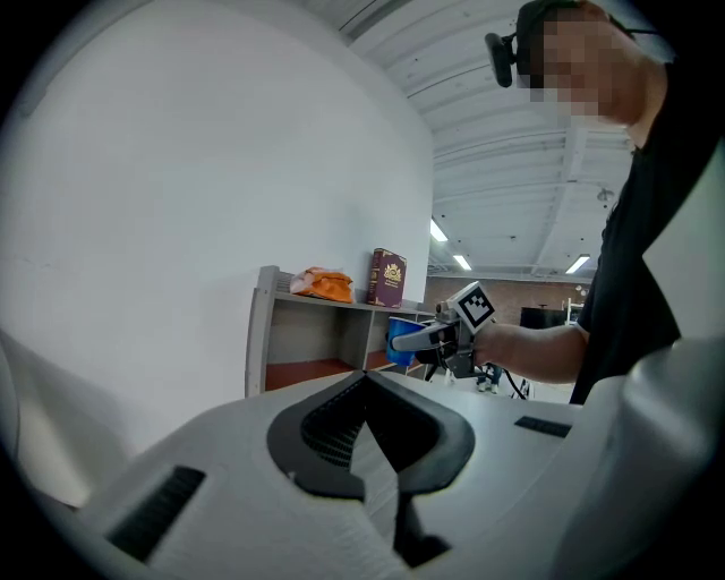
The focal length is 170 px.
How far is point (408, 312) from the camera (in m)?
0.701
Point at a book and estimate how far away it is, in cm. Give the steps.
Position in the image: (389, 266)
Edge pixels: (383, 306), (391, 251)
Size in pixels = √((391 − 383)² + (306 − 251)²) = 56 px
Actual size ≈ 22.5 cm
Depth = focal length × actual size ÷ size in pixels = 170 × 22.5 ÷ 56 = 68.3 cm
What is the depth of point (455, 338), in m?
0.252
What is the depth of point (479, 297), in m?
0.252
